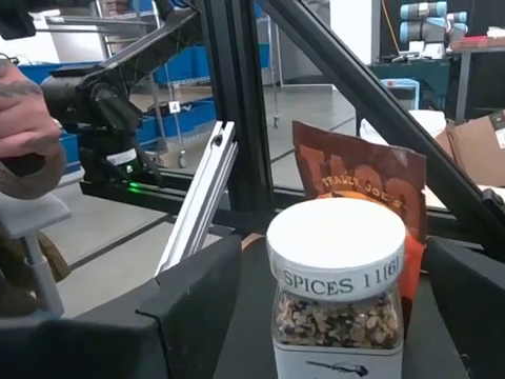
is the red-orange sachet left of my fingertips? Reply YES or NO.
NO

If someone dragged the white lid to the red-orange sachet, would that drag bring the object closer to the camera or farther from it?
farther

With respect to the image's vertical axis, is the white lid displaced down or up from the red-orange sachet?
down

